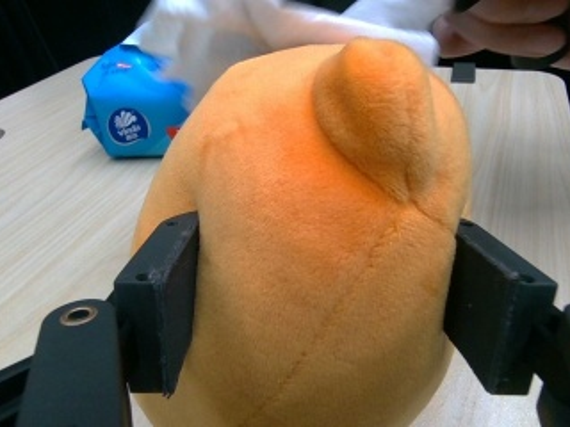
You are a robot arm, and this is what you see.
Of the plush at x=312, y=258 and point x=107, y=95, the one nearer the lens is the plush at x=312, y=258.
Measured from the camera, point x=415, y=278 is 7.6cm away.
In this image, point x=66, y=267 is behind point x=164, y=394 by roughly 15.5cm.
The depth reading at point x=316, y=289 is 7.5cm.
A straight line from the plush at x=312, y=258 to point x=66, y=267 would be 20.5cm long.
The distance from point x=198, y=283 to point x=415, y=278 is 4.5cm.
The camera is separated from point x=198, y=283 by 8.4cm.
